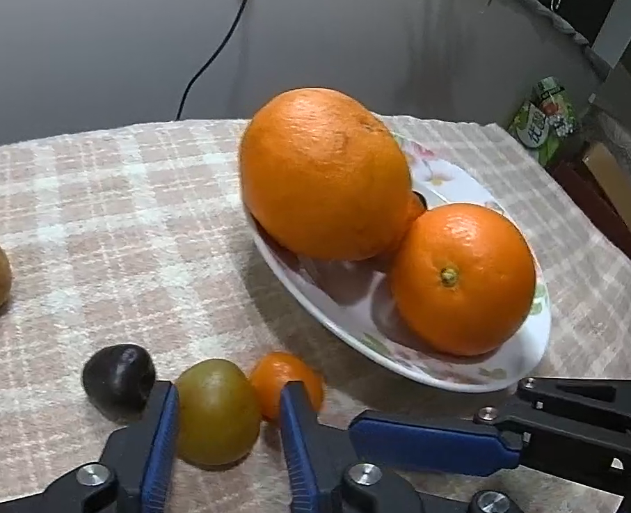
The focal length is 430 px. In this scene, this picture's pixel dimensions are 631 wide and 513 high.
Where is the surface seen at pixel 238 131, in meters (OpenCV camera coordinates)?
(-0.049, -0.083, 0.274)

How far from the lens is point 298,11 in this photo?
41.0 cm

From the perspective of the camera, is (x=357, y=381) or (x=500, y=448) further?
(x=357, y=381)

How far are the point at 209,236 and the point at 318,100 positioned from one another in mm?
86

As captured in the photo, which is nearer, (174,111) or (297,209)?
(297,209)

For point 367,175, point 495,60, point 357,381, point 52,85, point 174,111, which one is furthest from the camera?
point 495,60

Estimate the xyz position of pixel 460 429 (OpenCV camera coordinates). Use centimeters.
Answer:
(4.9, 5.4, 12.5)

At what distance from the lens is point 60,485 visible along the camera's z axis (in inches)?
2.45

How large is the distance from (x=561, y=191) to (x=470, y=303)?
381 millimetres

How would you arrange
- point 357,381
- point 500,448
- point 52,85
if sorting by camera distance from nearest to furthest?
point 500,448 → point 357,381 → point 52,85

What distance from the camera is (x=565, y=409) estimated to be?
129mm

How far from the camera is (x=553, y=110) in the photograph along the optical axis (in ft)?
2.448

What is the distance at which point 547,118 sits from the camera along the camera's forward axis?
29.70 inches

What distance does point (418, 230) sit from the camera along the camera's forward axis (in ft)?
0.539

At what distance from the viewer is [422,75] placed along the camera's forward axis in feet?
1.939

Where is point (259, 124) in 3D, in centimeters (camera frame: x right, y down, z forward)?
(-1.9, -4.8, 15.0)

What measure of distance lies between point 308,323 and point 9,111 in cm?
34.4

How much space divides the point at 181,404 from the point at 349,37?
1.575 ft

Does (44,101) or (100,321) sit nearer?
(100,321)

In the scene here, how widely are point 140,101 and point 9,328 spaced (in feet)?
1.070

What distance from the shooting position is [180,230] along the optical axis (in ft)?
0.642

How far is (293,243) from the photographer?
15.6 centimetres

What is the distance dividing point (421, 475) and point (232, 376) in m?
0.090
